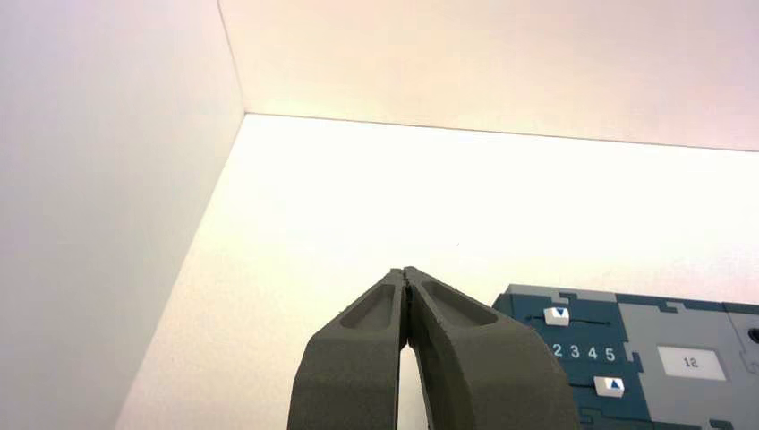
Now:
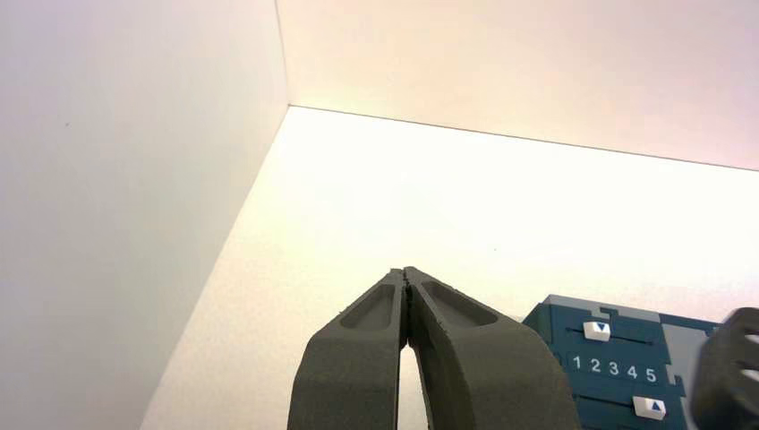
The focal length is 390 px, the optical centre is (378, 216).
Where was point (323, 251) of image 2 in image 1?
[287, 257]
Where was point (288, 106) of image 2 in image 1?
[244, 113]
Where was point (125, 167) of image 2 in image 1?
[64, 186]
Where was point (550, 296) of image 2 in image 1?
[510, 286]
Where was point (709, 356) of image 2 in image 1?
moved
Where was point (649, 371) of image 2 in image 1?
[608, 350]
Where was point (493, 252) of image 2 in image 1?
[457, 246]
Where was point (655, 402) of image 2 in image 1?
[614, 380]
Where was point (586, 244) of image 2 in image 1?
[547, 231]
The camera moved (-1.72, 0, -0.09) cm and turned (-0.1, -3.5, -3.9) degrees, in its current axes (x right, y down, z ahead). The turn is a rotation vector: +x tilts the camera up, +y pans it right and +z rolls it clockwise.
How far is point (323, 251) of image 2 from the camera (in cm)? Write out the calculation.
In image 1: (287, 257)
Lens distortion: small
Without the rotation = (287, 257) rotated by (0.1, 3.5, 3.9) degrees = (309, 250)
Parallax in x = 309 - 323 = -14 px
Pixels from centre = 309 - 378 = -69 px
Depth = (focal length * move right - pixels from centre * move ahead) / parallax = (390 * (-1.72) - (-69) * (-0.09)) / (-14) = (-670.8 - 6.21) / (-14) = -677.01 / (-14) = 48.4 cm
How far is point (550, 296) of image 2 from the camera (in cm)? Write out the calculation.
In image 1: (510, 286)
Lens distortion: small
Without the rotation = (510, 286) rotated by (0.1, 3.5, 3.9) degrees = (532, 297)
Parallax in x = 532 - 550 = -18 px
Pixels from centre = 532 - 378 = 154 px
Depth = (focal length * move right - pixels from centre * move ahead) / parallax = (390 * (-1.72) - 154 * (-0.09)) / (-18) = (-670.8 - (-13.86)) / (-18) = -656.94 / (-18) = 36.5 cm
